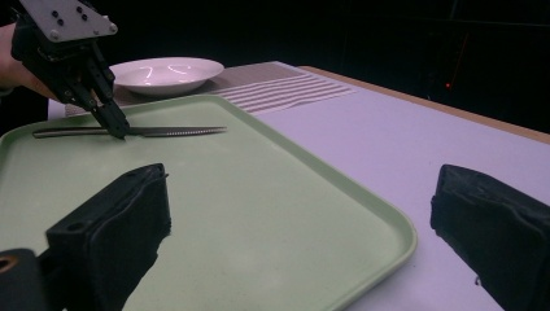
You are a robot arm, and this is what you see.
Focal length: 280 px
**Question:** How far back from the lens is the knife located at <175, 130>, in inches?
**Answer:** Looks like 13 in.

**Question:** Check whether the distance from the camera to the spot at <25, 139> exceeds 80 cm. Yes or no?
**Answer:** no

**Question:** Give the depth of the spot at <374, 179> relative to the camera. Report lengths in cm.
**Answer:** It's 27 cm away.

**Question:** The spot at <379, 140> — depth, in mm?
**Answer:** Close to 344 mm.

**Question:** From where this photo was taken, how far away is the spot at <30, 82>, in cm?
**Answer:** I'd estimate 31 cm.

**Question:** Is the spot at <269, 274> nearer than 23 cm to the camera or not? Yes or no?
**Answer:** yes

